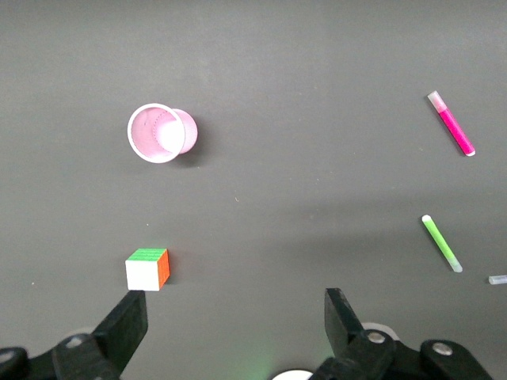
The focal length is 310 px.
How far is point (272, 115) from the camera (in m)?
0.546
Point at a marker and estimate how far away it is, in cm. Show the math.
Location: (444, 112)
Edge pixels: (431, 92), (472, 155)
Apparent size = sqrt((472 - 431)^2 + (155 - 92)^2) = 75 px
Actual size ≈ 13.2 cm
Depth = focal length * actual size / apparent size = 310 * 13.2 / 75 = 54.6 cm
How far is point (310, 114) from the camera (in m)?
0.542
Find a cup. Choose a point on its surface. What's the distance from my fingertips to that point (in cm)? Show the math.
Where the fingertips would meet: at (236, 309), depth ≈ 16.4 cm
Cup: at (161, 131), depth ≈ 53.8 cm
Ahead = object depth - fingertip depth = 53.8 - 16.4 = 37.4 cm
Right of the fingertips ≈ -15.6 cm
Down from the fingertips ≈ -17.2 cm
Total distance = sqrt(ahead^2 + right^2 + down^2) = sqrt(37.4^2 + (-15.6)^2 + (-17.2)^2) = 44.0 cm
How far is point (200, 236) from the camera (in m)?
0.605
